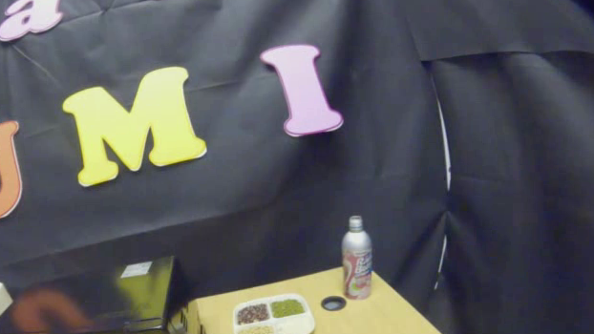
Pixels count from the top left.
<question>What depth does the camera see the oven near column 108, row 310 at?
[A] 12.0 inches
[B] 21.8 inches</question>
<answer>[A] 12.0 inches</answer>
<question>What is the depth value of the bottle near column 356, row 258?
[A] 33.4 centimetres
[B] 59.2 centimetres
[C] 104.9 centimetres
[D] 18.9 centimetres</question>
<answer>[B] 59.2 centimetres</answer>
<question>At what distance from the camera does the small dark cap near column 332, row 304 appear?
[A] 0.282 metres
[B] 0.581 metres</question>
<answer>[B] 0.581 metres</answer>
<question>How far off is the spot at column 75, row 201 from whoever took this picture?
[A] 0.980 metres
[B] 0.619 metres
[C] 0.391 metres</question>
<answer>[B] 0.619 metres</answer>
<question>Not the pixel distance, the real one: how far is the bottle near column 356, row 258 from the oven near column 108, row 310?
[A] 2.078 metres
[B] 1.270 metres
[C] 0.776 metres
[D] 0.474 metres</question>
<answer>[D] 0.474 metres</answer>
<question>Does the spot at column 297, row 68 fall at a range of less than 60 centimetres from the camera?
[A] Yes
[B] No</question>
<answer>[B] No</answer>
